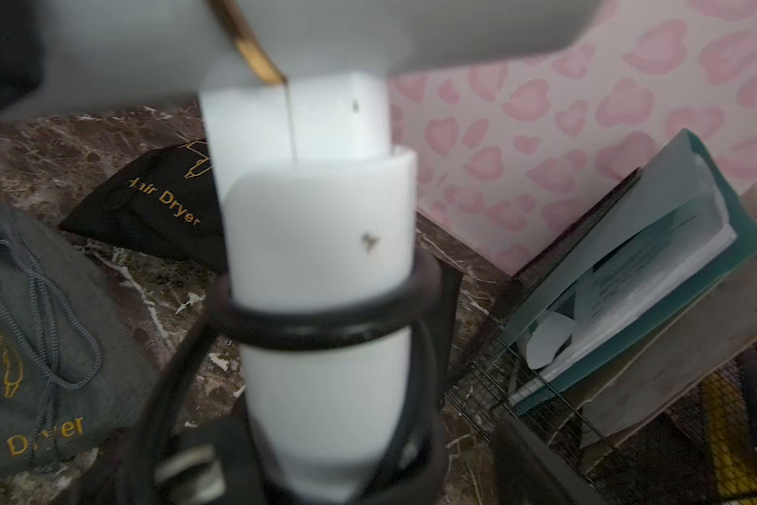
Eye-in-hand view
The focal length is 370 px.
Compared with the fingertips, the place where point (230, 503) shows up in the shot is lower.
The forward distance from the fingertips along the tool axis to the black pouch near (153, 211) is 29 cm.
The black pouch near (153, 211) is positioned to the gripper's left.
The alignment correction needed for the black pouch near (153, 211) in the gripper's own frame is 18 cm to the left and 7 cm down.
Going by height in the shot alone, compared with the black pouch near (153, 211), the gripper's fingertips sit lower.
